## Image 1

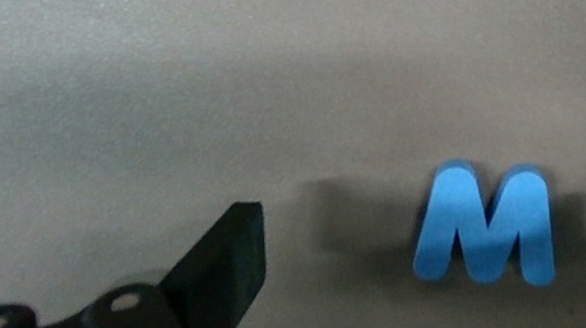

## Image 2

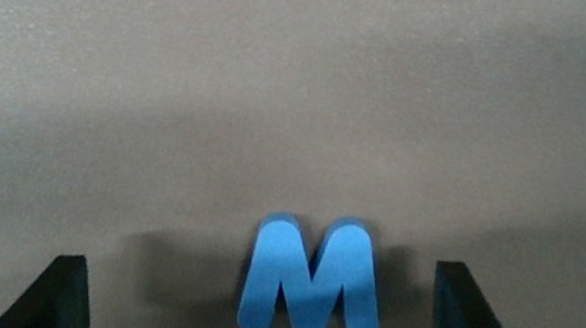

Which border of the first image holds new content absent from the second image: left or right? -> left
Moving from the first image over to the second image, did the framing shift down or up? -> up
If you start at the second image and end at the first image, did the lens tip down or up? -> down
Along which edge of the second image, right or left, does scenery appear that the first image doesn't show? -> right
